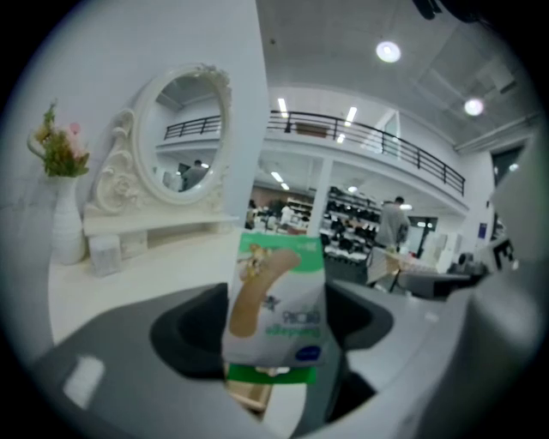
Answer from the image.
The 3D distance between point column 269, row 142 and point column 360, row 251 comes to 3.51 m.
Comparing how far point column 269, row 142 and point column 164, row 217 are from the camera, the nearer is point column 164, row 217.
The scene depth at point column 371, row 259 is 1.67 m.
